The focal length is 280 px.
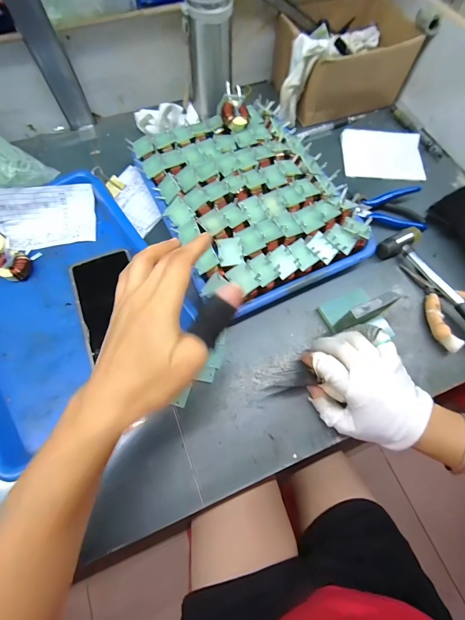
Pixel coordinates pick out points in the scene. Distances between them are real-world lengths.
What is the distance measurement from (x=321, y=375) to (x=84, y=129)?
1.819ft

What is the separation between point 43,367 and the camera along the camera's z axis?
33.3 centimetres

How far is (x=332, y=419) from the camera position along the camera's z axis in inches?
11.61

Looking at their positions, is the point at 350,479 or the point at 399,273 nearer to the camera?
the point at 399,273

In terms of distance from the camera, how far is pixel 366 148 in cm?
49.7

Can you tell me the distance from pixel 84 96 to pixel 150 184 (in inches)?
8.53

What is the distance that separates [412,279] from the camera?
385 mm

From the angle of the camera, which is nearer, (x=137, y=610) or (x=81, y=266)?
(x=81, y=266)

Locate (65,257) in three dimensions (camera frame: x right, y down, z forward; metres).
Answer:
(-0.230, -0.073, 0.390)

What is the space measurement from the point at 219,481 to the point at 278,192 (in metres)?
0.353

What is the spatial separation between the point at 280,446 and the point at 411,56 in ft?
2.074

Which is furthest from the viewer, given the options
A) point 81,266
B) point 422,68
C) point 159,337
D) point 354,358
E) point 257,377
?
point 422,68

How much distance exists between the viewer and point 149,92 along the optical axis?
502mm

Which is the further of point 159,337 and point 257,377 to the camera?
point 257,377

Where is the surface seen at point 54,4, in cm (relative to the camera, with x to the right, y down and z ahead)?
(-28.1, -48.2, 44.7)

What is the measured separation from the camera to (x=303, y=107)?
490 mm

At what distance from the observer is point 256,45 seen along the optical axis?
500 mm

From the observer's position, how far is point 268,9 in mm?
455

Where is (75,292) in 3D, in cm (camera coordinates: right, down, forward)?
(-20.0, -2.2, 36.1)

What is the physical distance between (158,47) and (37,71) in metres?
0.186

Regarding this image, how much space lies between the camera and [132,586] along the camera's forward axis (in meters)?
0.884

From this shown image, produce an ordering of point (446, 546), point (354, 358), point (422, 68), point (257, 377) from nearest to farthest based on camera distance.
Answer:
1. point (354, 358)
2. point (257, 377)
3. point (422, 68)
4. point (446, 546)

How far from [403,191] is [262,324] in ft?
0.955
